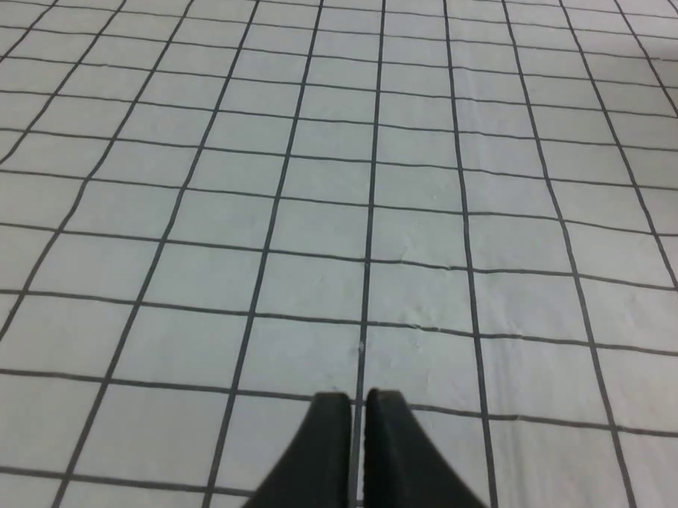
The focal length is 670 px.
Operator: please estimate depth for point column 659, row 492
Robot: approx. 24.2 centimeters
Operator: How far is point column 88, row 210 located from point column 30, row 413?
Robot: approx. 11.8 centimeters
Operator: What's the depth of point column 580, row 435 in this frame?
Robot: approx. 25.7 centimeters
